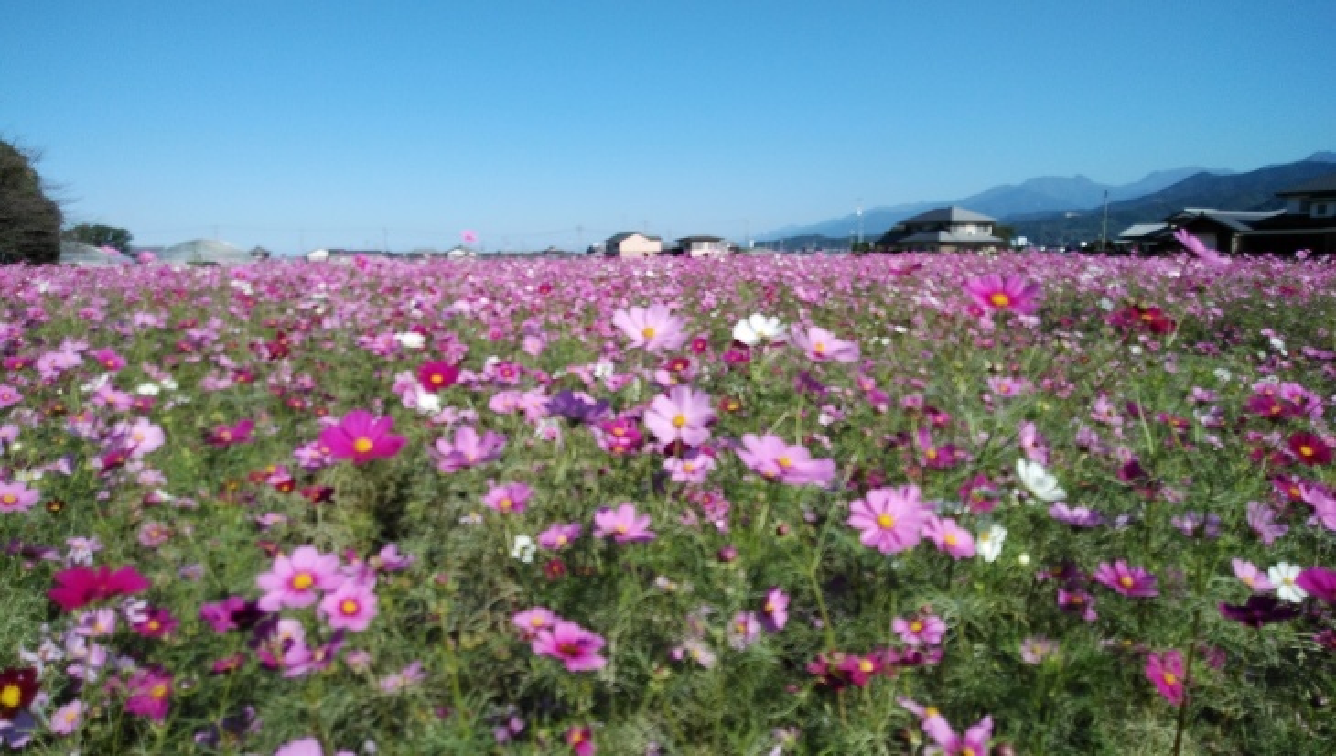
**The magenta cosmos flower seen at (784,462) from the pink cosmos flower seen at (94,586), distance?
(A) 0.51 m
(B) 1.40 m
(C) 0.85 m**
A

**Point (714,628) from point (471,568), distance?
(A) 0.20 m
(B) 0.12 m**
A

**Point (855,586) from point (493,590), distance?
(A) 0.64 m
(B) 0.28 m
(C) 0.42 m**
B

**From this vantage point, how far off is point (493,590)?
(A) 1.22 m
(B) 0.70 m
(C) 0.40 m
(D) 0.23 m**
B

